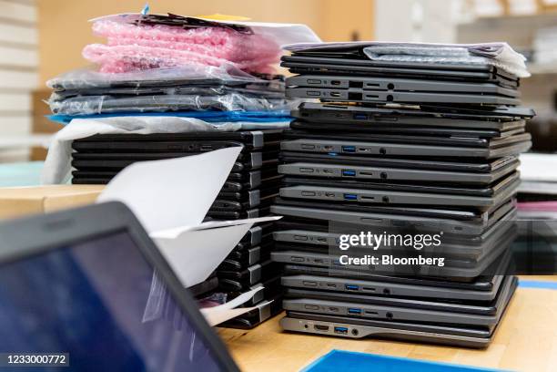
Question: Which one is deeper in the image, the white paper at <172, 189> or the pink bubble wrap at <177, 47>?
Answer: pink bubble wrap

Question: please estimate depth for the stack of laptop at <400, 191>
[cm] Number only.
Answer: 117.2

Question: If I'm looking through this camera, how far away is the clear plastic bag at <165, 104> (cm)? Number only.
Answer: 124.3

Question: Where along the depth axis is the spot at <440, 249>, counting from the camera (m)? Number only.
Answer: 1.155

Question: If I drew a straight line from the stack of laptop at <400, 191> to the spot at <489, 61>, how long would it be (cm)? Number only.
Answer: 15.6

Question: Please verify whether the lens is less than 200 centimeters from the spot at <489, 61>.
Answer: Yes.

